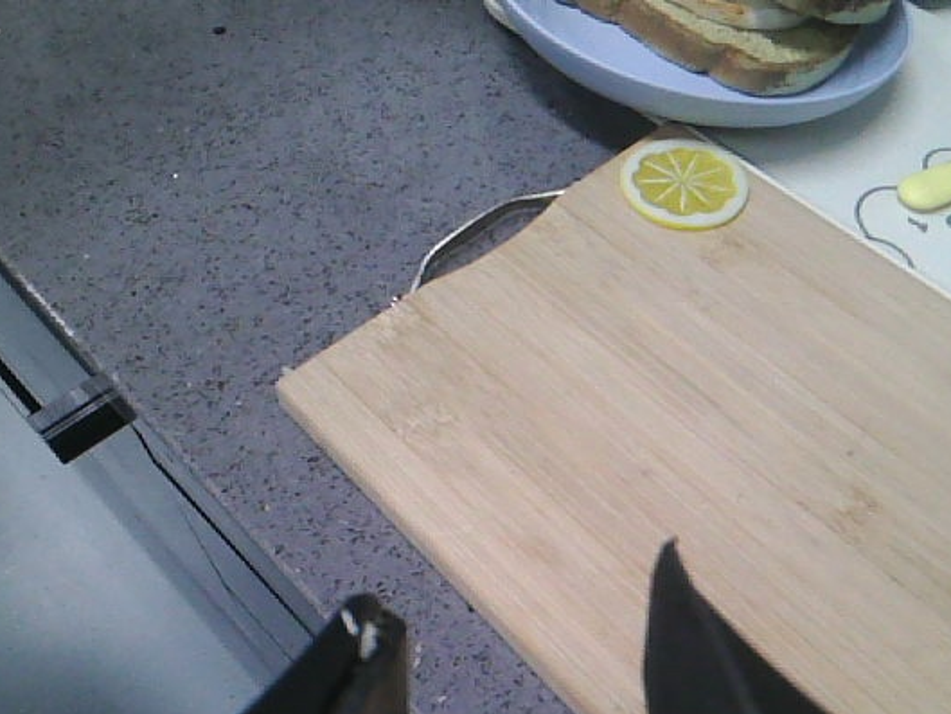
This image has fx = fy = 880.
Which way must you shift to be aligned with the cutting board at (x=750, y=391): left or right? Tell me briefly.
=> Should be right.
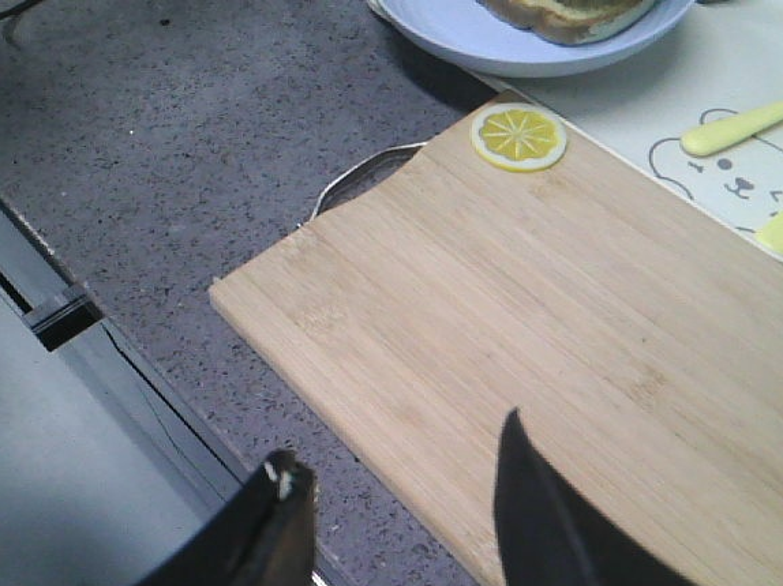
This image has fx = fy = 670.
Which way must you shift to be aligned with the plate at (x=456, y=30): left or right? Tell me briefly.
=> Should be right.
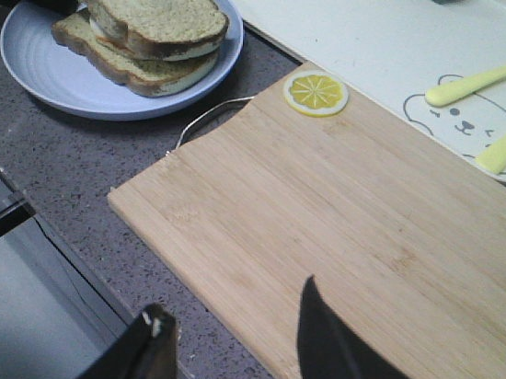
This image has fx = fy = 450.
Which way must you shift to be aligned with the plate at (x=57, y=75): left or right? Tell me briefly.
=> Should be left.
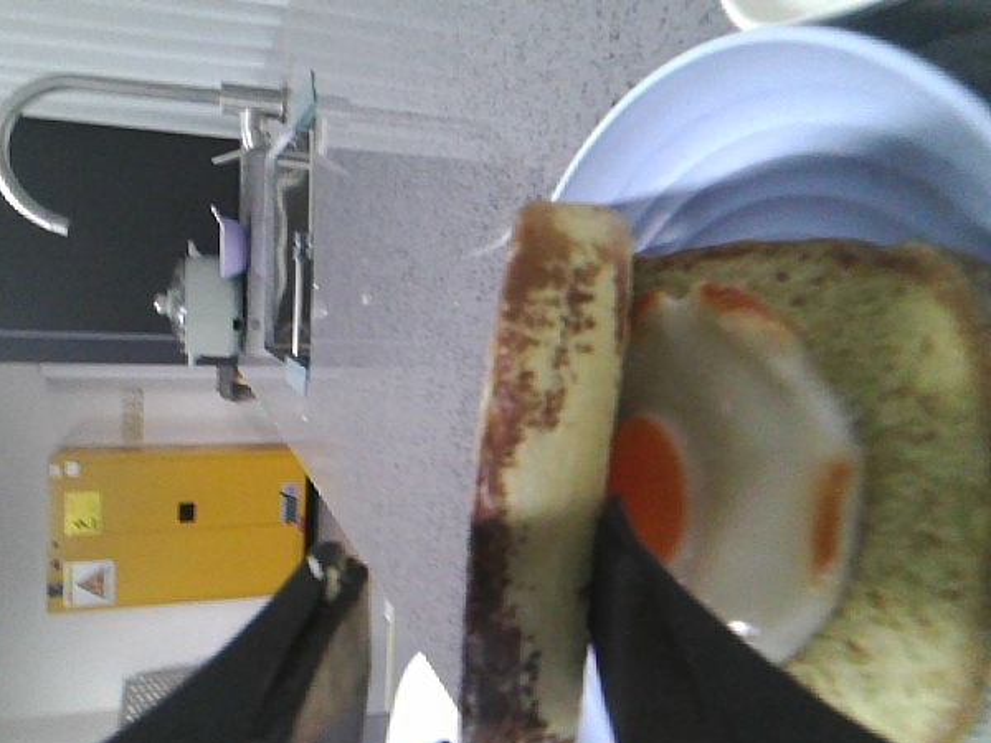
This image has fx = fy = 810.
Which way must you shift to be aligned with the plate at (x=777, y=132): left or right? Tell me briefly.
=> Should be right.
